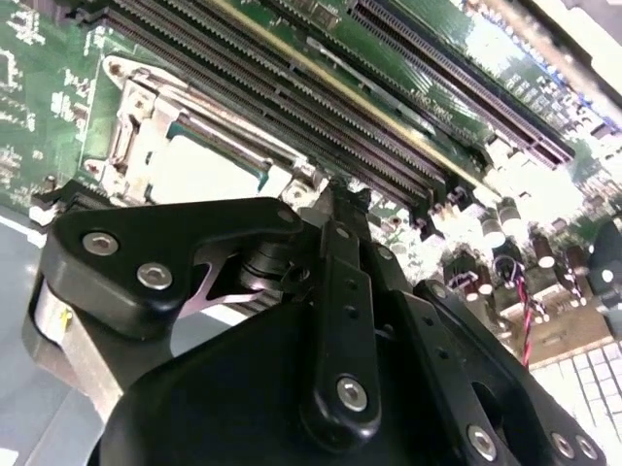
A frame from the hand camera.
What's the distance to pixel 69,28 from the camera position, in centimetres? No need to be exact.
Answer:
It's 13 centimetres away.
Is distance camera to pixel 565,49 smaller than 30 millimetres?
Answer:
No.
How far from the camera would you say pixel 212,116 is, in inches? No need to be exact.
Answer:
Roughly 6 inches from the viewpoint.
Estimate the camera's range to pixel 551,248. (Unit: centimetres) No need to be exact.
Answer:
It's 17 centimetres away.
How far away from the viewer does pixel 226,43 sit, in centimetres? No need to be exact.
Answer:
The camera is 12 centimetres from pixel 226,43.
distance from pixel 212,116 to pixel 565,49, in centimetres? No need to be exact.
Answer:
I'd say 12 centimetres.
